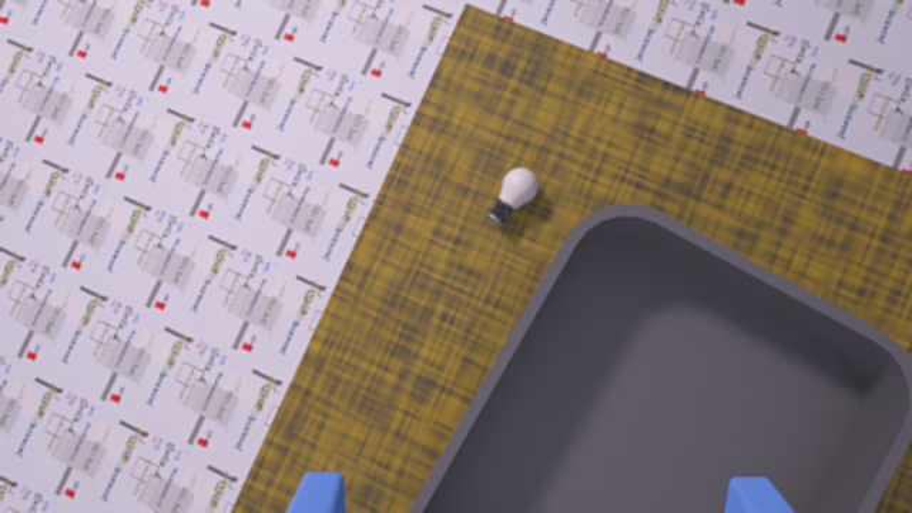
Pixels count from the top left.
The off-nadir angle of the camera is 9 deg.
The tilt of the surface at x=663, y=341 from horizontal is 0 deg.
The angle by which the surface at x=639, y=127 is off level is 0 deg.
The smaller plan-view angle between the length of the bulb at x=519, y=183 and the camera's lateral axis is 54 deg.
